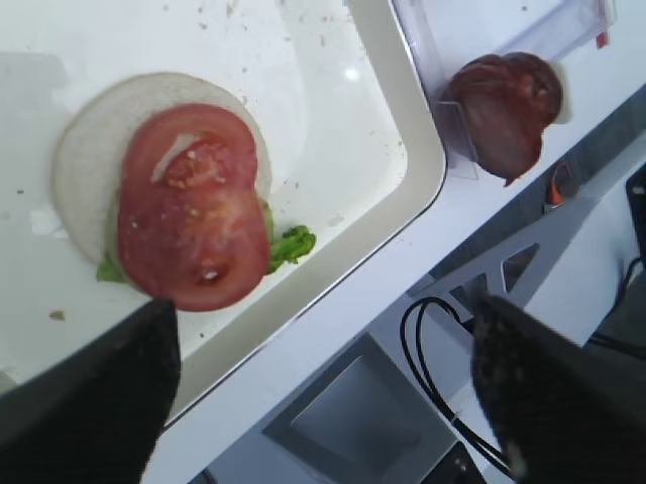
Question: How far into the scene is the tomato slice near (191,206), counting from the camera? Answer in a sentence.
Answer: That's 21.6cm.

Question: Give the 3D distance separating the surface at (629,381) and the tomato slice near (191,206). Answer in a sentence.
Answer: It's about 17.6cm.

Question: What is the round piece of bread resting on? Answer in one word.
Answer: Tray

Question: How far would I have to move to get from the surface at (237,63) to the surface at (261,369) in a straight line? Tell me briefly.
Answer: Looks like 17.2cm.

Question: The surface at (585,116) vs the surface at (47,96): is the first one nearer the camera?
Answer: no

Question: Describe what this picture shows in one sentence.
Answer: Tomato slices and some green leaf sit on a round, pale piece of bread in a white tray, with a clear container holding something dark red nearby and blurry dark gripper fingers at the bottom edge.

